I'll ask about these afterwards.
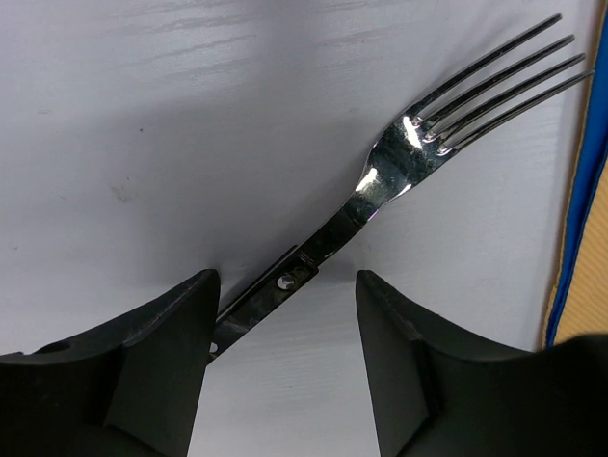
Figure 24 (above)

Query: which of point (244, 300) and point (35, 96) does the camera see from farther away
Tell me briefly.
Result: Looks like point (244, 300).
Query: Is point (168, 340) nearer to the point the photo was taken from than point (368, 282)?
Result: yep
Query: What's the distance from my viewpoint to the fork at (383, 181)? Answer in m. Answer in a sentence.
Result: The camera is 0.130 metres from the fork at (383, 181).
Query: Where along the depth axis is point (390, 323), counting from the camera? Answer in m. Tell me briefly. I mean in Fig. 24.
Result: Close to 0.091 metres.
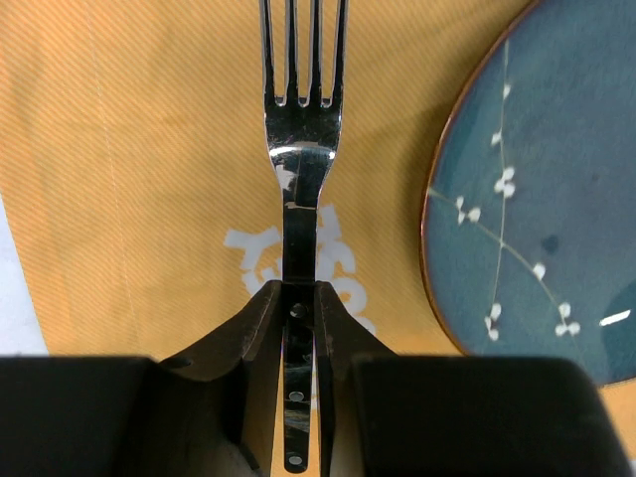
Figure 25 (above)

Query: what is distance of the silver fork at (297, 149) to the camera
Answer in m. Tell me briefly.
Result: Roughly 0.121 metres from the viewpoint.
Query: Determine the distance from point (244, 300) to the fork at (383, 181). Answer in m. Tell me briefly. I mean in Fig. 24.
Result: 0.068 metres
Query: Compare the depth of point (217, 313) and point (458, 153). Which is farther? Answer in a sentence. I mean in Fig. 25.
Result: Point (217, 313) is the farther one.
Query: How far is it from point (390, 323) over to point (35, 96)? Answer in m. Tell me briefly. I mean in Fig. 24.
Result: roughly 0.124 metres
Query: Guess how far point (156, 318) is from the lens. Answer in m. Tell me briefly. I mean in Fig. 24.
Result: Depth: 0.093 metres.
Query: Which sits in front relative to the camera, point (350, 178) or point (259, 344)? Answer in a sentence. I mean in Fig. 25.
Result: Point (259, 344) sits closer.
